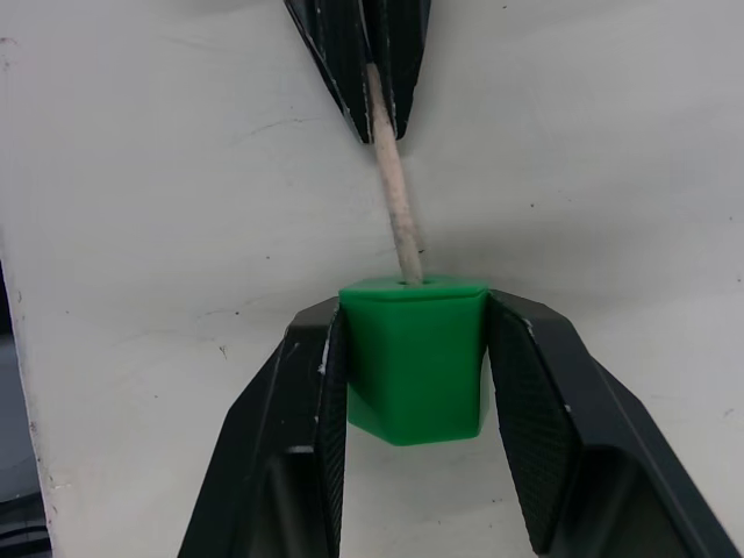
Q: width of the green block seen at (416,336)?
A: approximately 2.5 centimeters
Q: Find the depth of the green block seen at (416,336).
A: approximately 8.3 centimeters
